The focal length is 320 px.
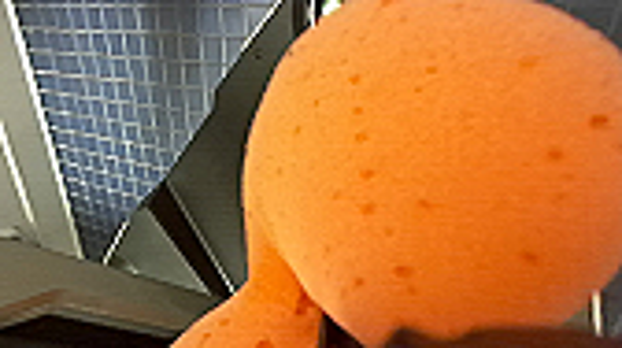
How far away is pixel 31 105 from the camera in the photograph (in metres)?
0.905

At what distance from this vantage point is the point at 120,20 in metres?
0.693

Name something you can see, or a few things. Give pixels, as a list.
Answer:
- orange sponge [435,168]

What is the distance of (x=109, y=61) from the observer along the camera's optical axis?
75.1 centimetres

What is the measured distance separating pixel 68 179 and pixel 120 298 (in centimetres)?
94.2

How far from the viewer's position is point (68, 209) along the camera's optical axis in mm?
1052

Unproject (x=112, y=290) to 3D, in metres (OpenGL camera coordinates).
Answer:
(-0.148, -0.089, -0.251)

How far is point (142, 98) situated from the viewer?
29.40 inches

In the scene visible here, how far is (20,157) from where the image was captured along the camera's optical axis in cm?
90.6

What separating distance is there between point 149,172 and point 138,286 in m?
0.629

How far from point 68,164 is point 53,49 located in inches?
12.96

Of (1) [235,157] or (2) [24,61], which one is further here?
(2) [24,61]

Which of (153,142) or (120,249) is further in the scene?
(153,142)

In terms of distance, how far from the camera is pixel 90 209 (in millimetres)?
1000

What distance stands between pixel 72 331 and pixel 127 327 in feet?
0.147

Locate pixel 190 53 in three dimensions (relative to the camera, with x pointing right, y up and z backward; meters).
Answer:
(-0.224, 0.248, -0.648)

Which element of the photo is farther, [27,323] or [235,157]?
[235,157]

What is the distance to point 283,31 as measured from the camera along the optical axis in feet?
0.930
